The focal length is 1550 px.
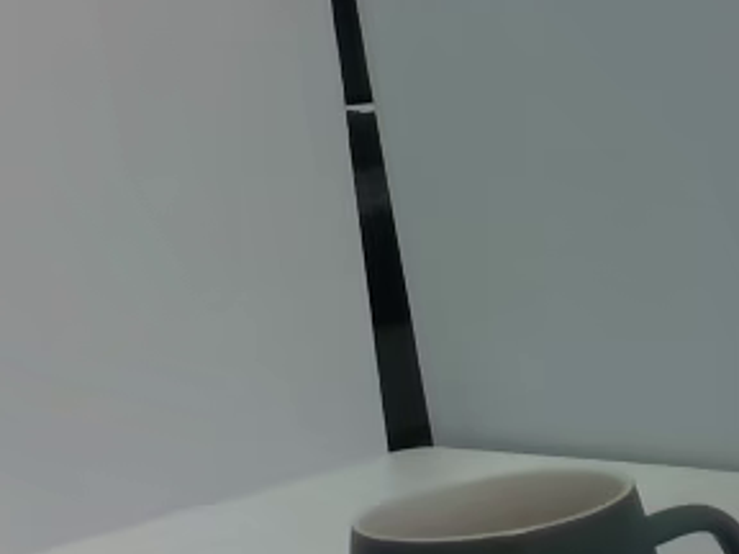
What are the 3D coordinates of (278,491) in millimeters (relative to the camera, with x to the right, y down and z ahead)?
(-57, 135, 972)

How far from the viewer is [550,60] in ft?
2.905

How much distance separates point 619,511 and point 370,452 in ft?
2.071

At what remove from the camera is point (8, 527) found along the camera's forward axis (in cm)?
88.2

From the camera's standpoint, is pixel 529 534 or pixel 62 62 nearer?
pixel 529 534

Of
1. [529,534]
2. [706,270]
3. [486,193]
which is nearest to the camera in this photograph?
[529,534]

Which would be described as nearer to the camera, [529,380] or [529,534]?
[529,534]

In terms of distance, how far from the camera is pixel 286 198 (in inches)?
39.24

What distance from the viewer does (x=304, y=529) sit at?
2.774 feet

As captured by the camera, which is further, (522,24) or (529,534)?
(522,24)

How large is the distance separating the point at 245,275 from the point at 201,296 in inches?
1.35

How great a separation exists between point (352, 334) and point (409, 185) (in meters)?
0.105

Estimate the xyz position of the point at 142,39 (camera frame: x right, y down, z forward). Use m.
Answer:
(-0.136, -0.142, 0.936)

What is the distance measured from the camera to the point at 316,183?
1011 millimetres

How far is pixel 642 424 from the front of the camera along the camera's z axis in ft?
2.879

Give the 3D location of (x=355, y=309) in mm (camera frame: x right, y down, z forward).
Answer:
(-9, 21, 1028)

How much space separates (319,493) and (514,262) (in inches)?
7.25

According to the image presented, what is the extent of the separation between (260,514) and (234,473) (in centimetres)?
7.1

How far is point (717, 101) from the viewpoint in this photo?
0.791m

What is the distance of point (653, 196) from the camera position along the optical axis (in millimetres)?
838

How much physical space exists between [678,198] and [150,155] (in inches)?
12.57

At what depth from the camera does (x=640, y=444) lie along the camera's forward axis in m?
0.881

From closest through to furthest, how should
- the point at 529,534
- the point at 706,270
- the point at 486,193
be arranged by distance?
the point at 529,534, the point at 706,270, the point at 486,193
